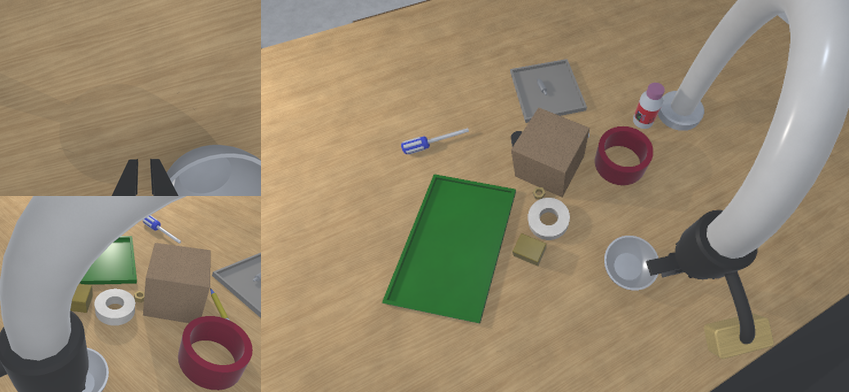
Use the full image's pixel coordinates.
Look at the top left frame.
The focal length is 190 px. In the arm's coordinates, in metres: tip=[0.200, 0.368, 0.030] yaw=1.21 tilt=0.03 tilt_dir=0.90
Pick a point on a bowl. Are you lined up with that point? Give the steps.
Bowl: at (224, 180)
Spot straight below the gripper: (143, 143)
Offset right in the picture: about 0.069 m
Offset up in the picture: about -0.037 m
Picture right, in the arm's axes = (cos(yaw), sin(yaw)) = (cos(1.21), sin(1.21)) = (0.353, 0.936)
Picture up, in the arm's axes = (-sin(yaw), cos(yaw)) = (-0.936, 0.353)
Move = offset right * picture right + offset up * picture up = 0.069 * (0.353, 0.936) + (-0.037) * (-0.936, 0.353) = (0.059, 0.052) m
Target = tip + move = (0.200, 0.368) + (0.059, 0.052) = (0.259, 0.420) m
Length of the move = sqrt(0.059^2 + 0.052^2) = 0.079 m
Lined up (within 0.02 m)? 0.079 >= 0.02, so no
